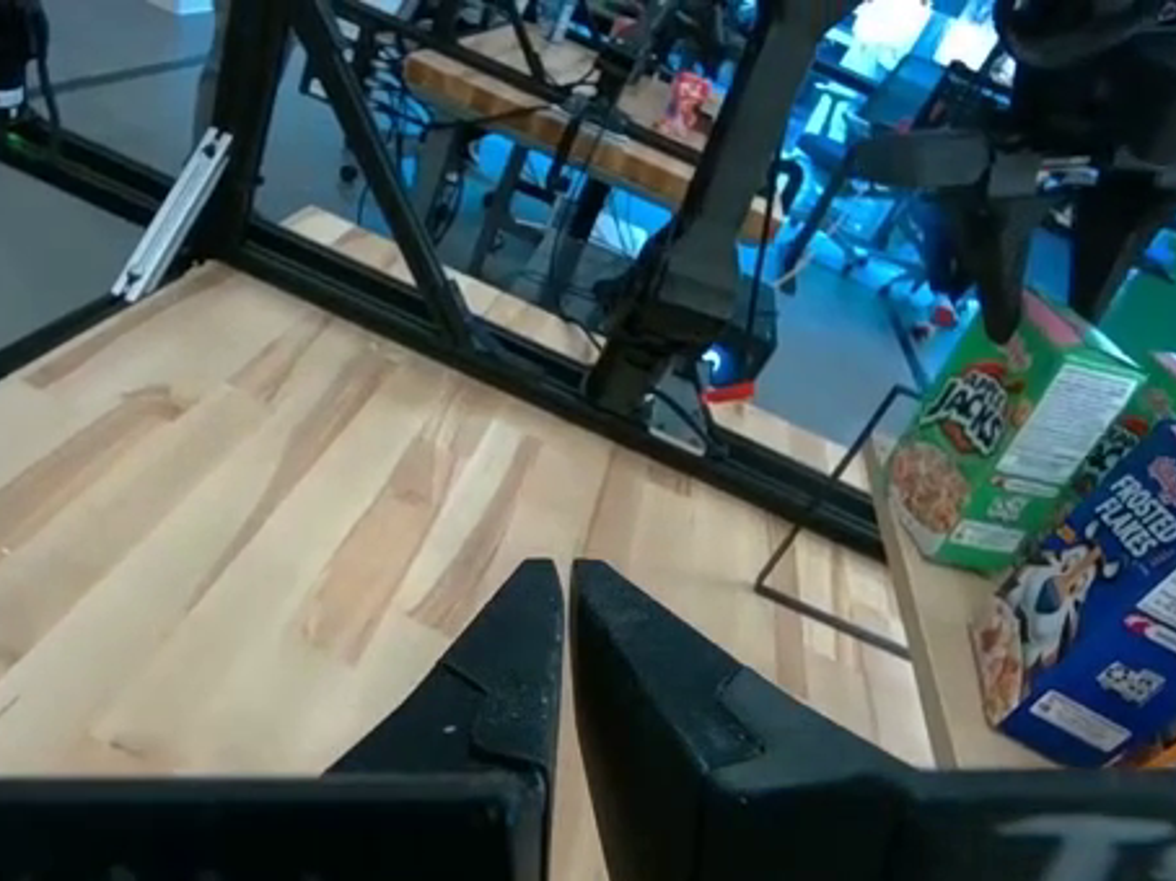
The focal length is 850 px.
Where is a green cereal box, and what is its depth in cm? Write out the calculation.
Position in the image: (1027, 400)
Edge pixels: (925, 555), (1076, 320)
Size in the image = √((1076 − 925)² + (555 − 320)²) = 279 px
True size ≈ 13.1 cm
Distance from the camera = focal length × true size ÷ size in the image = 850 × 13.1 ÷ 279 = 39.9 cm
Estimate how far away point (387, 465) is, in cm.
58.3
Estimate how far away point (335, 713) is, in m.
0.41
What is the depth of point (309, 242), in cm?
77.5
